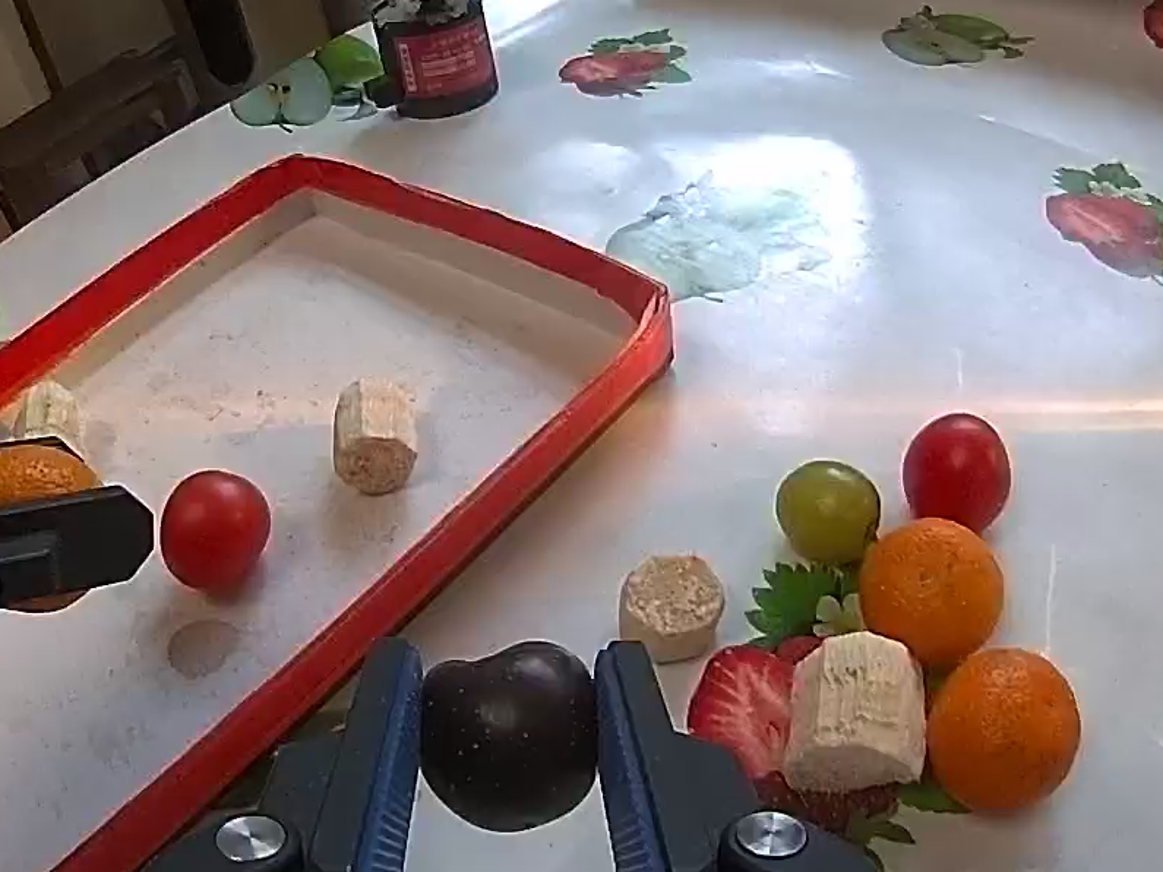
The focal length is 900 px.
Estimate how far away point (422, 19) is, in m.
0.42
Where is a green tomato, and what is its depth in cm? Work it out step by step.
Position in the image: (830, 512)
Endpoints: (819, 562), (835, 461)
Span in the image = sqrt((835 - 819)^2 + (562 - 461)^2) = 102 px
Actual span: about 2.6 cm
Distance = focal length * actual span / span in the image = 900 * 2.6 / 102 = 22.9 cm
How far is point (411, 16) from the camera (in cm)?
42.4
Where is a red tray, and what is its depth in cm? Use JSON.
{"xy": [480, 512], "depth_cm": 23.0}
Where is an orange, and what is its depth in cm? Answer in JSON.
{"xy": [1001, 738], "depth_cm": 15.7}
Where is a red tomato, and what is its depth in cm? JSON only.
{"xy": [212, 525], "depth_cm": 24.0}
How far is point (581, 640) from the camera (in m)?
0.23
